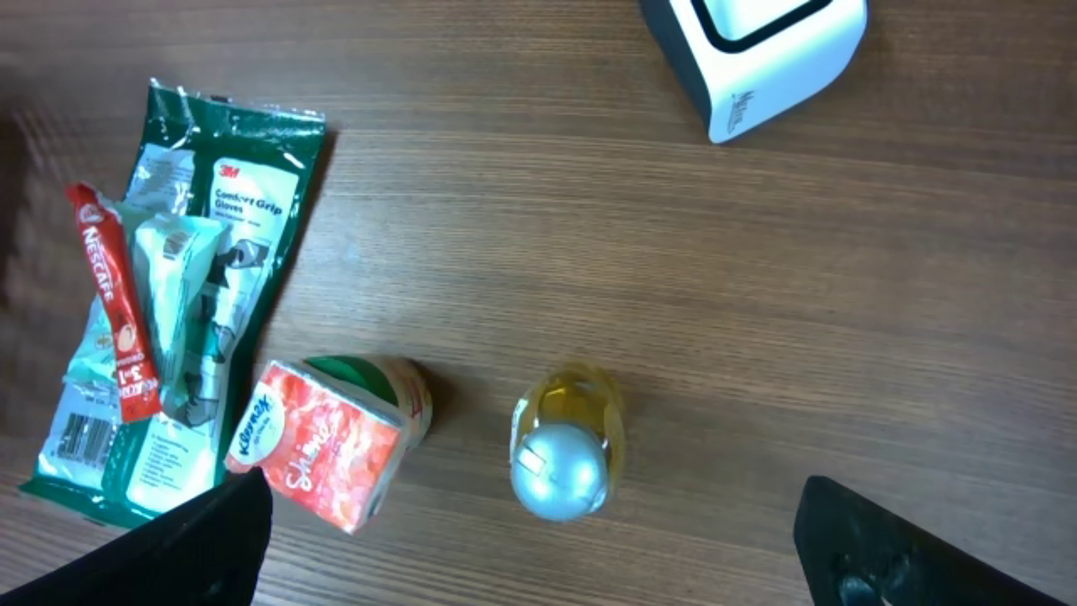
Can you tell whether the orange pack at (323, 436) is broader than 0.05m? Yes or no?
Yes.
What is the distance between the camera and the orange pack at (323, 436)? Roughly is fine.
Roughly 0.24m.
